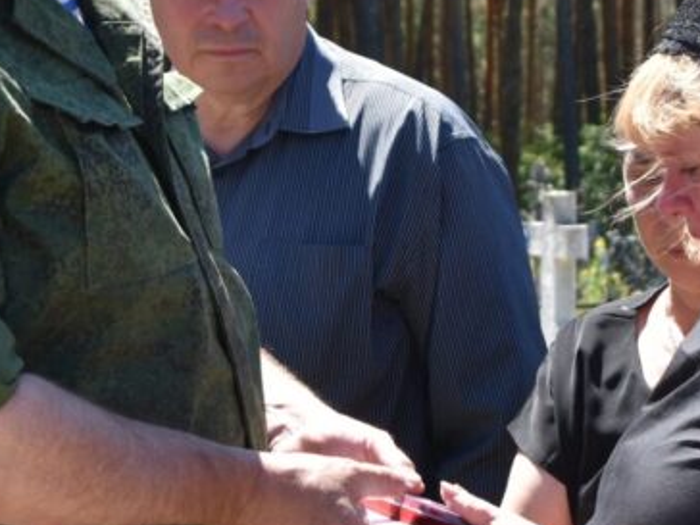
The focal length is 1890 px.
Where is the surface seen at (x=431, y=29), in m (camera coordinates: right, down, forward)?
(1.34, -3.82, 30.88)

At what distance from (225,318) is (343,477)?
0.22m

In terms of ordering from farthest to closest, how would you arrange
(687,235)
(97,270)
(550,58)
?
(550,58) > (687,235) > (97,270)

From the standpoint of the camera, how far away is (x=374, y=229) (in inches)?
113

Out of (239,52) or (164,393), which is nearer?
(164,393)

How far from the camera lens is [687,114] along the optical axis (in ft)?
7.39

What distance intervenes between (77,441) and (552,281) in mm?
7661

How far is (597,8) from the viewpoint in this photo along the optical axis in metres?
31.8

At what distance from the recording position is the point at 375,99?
2.96 m

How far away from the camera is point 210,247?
2.15 meters

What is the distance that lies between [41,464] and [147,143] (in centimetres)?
44

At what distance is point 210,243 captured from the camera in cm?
217

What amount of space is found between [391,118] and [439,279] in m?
0.26

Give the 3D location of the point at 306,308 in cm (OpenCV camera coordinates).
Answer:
(-6, 7, 287)

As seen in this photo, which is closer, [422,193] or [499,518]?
[499,518]

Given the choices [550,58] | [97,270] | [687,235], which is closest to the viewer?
[97,270]

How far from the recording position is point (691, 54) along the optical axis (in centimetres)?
229

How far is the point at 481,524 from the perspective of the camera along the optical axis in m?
2.22

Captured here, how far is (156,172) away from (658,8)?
3015 centimetres

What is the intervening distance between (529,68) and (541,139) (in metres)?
6.70

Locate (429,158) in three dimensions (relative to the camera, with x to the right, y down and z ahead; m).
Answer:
(0.12, -0.16, 2.91)

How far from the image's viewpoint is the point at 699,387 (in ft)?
7.00
